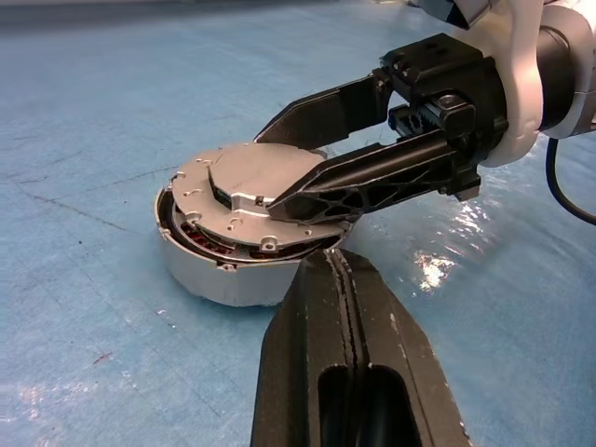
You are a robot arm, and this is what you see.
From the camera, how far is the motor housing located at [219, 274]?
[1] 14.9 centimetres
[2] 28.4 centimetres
1
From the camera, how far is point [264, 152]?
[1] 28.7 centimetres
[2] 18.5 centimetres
2
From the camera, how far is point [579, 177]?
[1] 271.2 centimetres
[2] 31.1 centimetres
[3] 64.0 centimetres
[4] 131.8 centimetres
2
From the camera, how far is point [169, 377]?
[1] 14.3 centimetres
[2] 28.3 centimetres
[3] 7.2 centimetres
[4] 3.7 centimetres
1
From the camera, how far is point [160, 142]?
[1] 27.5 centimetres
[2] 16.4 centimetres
1
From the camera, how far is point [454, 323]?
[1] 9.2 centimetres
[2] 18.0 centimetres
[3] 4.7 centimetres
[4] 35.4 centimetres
2
